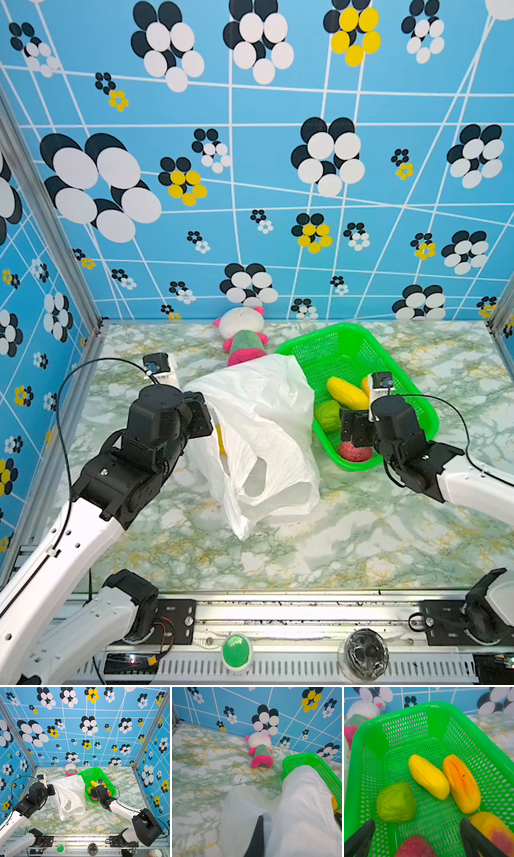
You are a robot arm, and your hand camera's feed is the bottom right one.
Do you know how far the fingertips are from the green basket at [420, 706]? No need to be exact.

275 millimetres, roughly.

